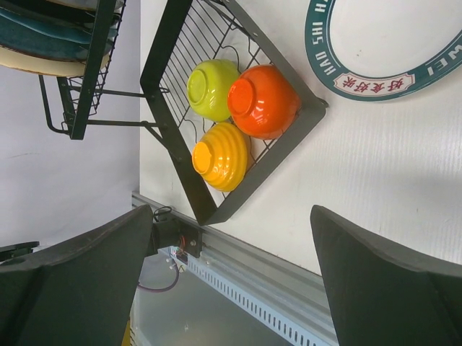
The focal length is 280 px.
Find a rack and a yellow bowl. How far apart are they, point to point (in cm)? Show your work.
Rack: pixel (199, 30), depth ≈ 56.2 cm
Yellow bowl: pixel (211, 81), depth ≈ 45.8 cm
Gap in the image plane ≈ 14.1 cm
Depth gap = 56.2 - 45.8 = 10.4 cm
Distance = sqrt(gap in the image plane^2 + depth gap^2) = sqrt(14.1^2 + 10.4^2) = 17.5 cm
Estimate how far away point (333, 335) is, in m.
0.395
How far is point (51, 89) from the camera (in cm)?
75.2
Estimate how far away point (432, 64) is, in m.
0.266
